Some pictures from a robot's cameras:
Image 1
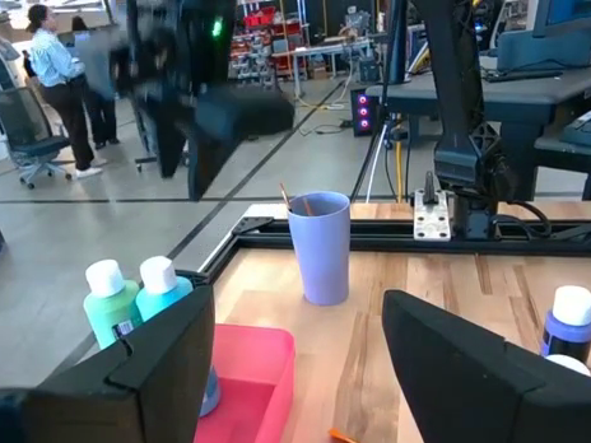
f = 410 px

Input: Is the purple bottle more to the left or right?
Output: Right.
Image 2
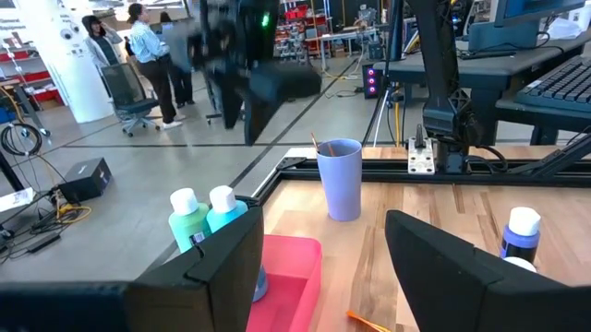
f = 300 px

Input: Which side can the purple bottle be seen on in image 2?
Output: Right.
